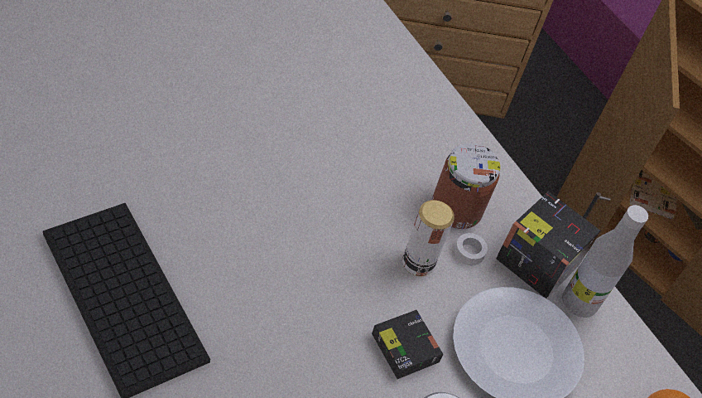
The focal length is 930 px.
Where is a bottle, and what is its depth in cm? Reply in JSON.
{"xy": [603, 265], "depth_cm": 135.6}
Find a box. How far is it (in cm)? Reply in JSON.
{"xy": [406, 344], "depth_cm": 134.9}
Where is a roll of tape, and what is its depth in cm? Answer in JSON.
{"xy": [473, 242], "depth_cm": 150.5}
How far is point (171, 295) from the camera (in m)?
1.352
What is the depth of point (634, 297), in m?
2.561
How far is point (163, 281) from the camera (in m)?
1.365
